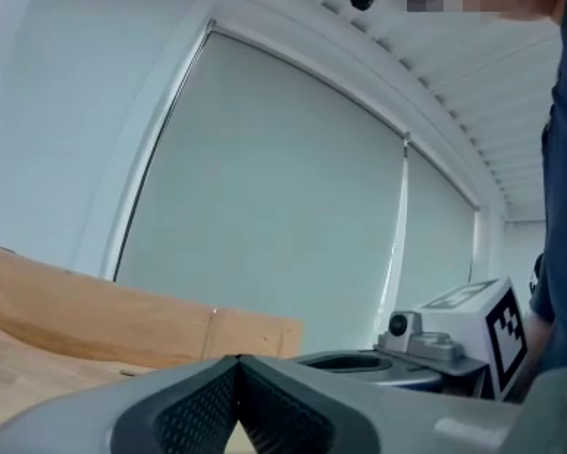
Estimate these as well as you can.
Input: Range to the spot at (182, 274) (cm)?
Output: 94.6 centimeters
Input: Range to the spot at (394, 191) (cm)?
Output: 177.7 centimeters
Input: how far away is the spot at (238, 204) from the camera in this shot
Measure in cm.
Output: 112.5 centimeters
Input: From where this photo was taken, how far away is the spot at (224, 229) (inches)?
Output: 42.2 inches
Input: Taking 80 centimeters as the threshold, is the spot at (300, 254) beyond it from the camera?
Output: yes
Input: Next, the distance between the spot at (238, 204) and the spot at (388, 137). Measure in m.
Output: 1.499 meters
